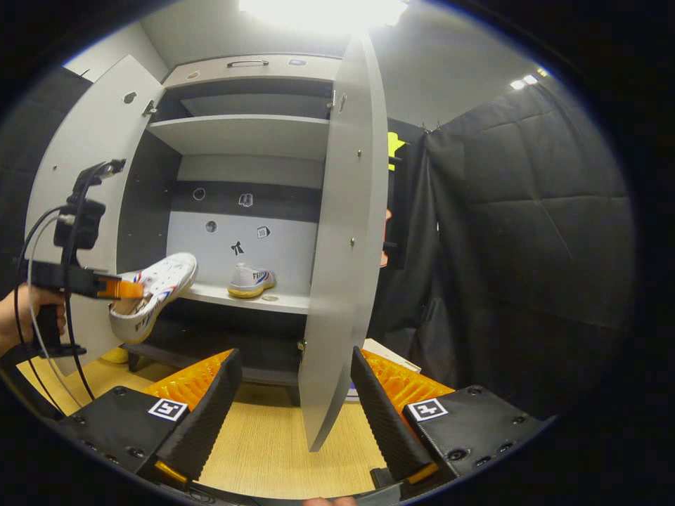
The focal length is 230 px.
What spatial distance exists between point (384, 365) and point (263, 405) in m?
0.51

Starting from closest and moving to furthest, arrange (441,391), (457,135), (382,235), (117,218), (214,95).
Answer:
(441,391) < (382,235) < (117,218) < (214,95) < (457,135)

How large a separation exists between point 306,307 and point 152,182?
1.869ft

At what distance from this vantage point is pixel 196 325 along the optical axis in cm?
59.7

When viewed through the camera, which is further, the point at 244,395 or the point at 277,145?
the point at 277,145

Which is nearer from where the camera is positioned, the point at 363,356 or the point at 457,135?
the point at 363,356

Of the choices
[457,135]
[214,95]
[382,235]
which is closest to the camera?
[382,235]

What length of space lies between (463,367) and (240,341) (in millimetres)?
914

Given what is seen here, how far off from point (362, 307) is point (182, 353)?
533mm

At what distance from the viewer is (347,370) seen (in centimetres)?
18.3

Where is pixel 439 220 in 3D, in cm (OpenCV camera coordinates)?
(52.6, -18.8, 106.0)

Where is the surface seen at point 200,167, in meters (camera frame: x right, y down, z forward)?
(-0.432, -0.325, 0.582)

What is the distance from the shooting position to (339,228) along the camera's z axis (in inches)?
10.75

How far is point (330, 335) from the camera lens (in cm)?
24.6

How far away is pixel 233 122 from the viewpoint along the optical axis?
40.3 cm

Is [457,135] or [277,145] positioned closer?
[277,145]

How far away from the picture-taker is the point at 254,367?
44.2cm

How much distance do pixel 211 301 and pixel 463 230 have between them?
96.7 cm

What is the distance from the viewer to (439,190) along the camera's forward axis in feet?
3.40

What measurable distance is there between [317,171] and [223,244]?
15.48 inches

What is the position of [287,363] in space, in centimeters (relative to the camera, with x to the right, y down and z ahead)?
(-11.3, 31.5, 49.0)

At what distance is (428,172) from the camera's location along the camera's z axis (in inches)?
43.65

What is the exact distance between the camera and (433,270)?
109.6 centimetres
